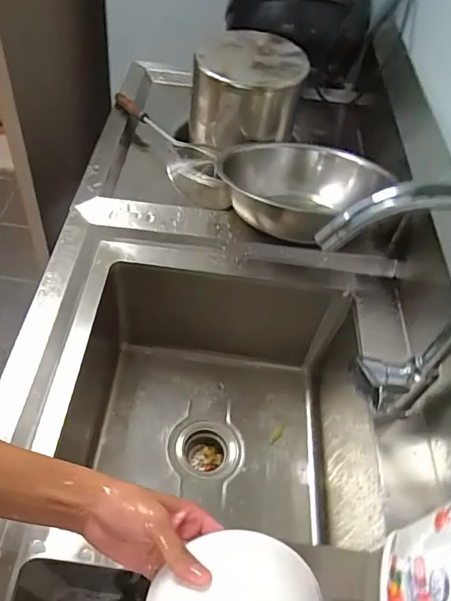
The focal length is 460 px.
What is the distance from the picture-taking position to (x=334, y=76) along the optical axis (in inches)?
43.32

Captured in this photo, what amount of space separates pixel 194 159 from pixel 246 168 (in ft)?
0.327

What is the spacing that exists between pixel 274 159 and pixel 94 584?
0.775 meters

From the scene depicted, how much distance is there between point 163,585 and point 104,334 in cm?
60.5

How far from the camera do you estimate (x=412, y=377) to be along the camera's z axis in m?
0.575

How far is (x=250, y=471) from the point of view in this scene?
79.7cm

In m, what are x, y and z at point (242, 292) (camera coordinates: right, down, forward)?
(0.026, -0.012, 0.791)

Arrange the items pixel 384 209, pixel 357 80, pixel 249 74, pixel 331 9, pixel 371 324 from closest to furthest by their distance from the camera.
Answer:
pixel 384 209 < pixel 371 324 < pixel 249 74 < pixel 331 9 < pixel 357 80

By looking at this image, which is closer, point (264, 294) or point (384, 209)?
point (384, 209)

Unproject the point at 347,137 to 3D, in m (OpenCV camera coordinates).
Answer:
(0.270, -0.363, 1.100)

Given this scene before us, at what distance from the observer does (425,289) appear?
740 mm

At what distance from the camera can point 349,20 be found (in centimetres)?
102.0

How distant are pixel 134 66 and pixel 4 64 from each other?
1.118 ft

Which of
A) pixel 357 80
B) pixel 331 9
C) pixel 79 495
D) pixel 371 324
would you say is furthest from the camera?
pixel 357 80

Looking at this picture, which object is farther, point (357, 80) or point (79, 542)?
point (357, 80)

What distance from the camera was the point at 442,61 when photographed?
3.795 ft

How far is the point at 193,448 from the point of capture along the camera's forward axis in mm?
848

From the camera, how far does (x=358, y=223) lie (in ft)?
1.378

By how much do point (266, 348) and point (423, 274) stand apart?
0.304 metres

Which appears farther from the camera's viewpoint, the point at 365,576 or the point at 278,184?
the point at 278,184

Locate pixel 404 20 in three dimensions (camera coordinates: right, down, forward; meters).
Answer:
(0.384, -0.605, 1.093)

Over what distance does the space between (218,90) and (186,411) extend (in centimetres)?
59.7

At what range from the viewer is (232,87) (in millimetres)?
843
